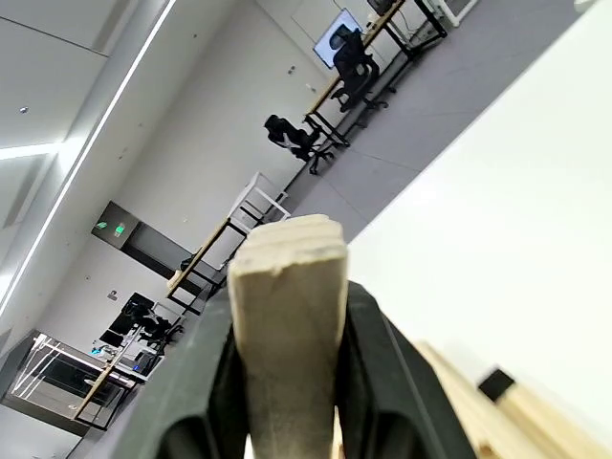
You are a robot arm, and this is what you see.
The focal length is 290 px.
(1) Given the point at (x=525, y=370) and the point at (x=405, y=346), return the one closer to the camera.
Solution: point at (x=405, y=346)
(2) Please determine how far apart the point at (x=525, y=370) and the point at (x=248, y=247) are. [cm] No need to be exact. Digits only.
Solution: 24
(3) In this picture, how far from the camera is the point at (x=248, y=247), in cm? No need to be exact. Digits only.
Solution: 7
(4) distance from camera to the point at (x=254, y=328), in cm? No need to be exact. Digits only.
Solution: 6
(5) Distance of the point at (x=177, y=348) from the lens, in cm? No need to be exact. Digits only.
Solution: 7
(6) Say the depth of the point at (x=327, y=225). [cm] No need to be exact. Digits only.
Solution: 7
